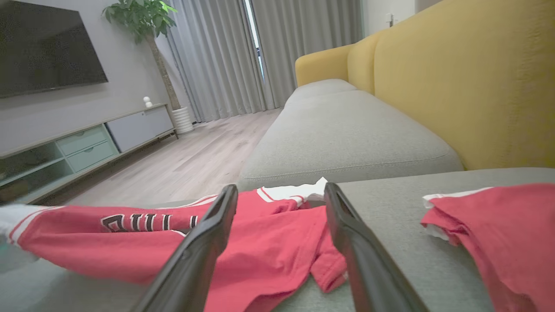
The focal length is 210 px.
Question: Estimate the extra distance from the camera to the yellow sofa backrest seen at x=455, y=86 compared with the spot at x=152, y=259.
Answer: roughly 286 mm

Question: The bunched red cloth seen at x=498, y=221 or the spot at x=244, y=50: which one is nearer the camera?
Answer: the bunched red cloth seen at x=498, y=221

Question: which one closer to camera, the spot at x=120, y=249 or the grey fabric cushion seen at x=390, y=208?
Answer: the spot at x=120, y=249

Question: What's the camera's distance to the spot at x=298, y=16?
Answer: roughly 2978 mm

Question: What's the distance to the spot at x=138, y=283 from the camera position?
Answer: roughly 235 mm

